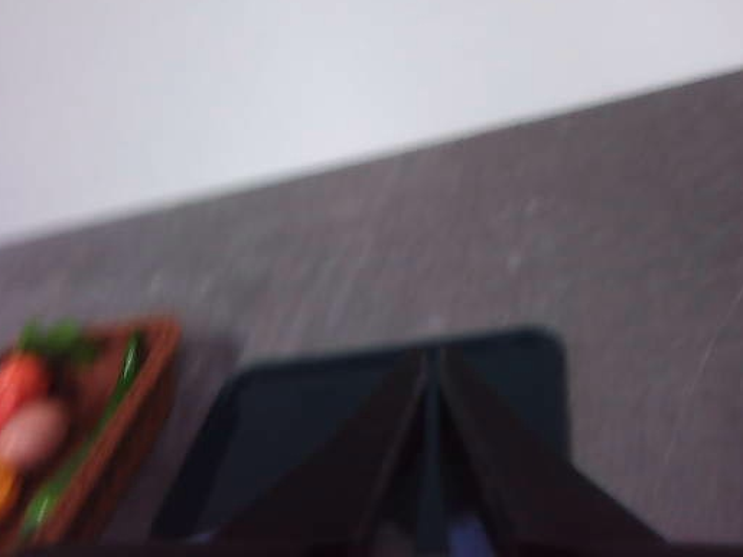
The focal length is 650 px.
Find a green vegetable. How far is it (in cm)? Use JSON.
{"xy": [59, 341], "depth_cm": 54.8}
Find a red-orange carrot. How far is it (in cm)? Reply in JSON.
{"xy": [20, 383], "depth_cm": 52.0}
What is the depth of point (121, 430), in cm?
43.4
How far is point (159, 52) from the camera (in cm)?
82.3
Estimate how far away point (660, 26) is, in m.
0.710
